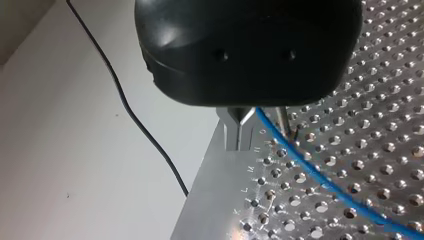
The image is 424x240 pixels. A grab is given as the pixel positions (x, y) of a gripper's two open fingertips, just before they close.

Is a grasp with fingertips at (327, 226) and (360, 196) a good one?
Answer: No

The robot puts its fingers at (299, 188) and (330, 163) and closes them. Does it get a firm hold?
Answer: Yes

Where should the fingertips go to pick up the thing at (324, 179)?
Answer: [[299, 183], [325, 160]]

